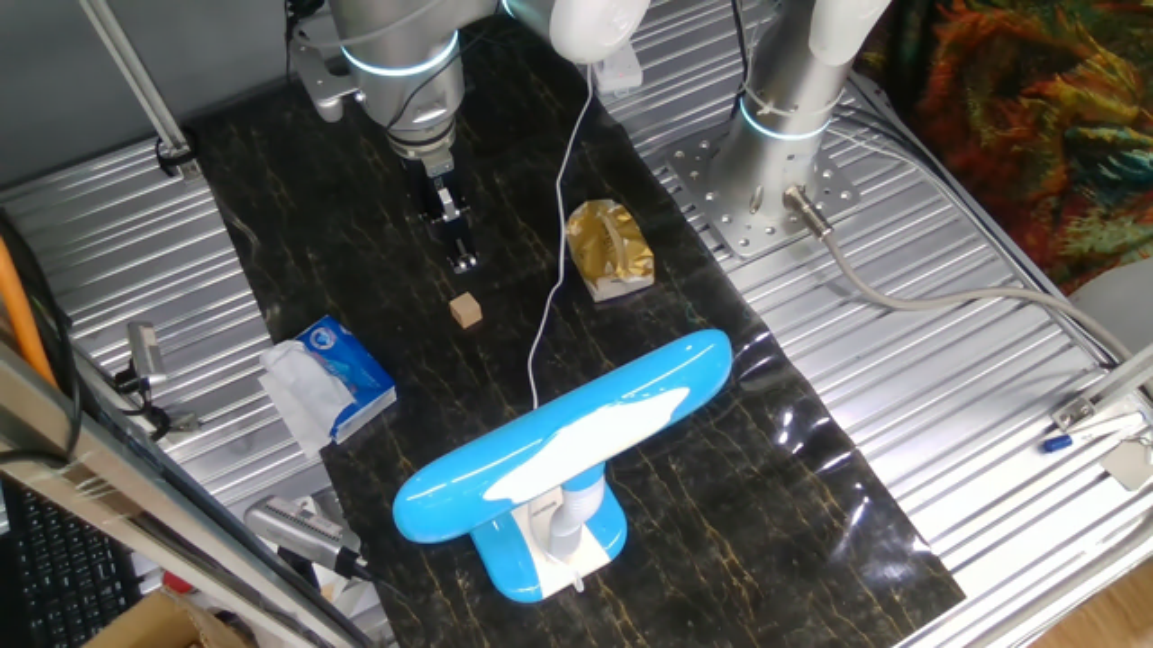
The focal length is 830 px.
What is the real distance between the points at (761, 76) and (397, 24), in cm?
54.6
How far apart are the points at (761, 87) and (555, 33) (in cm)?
48.5
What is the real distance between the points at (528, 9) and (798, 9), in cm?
41.2
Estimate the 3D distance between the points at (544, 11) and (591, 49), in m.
0.05
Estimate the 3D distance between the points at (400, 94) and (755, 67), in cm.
52.0
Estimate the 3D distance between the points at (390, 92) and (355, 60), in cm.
3.8
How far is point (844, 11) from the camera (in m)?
0.90
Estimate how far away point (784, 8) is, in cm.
95.3
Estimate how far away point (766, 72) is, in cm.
103.0
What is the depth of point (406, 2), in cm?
63.7
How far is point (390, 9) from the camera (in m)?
0.64
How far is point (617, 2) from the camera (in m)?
0.64
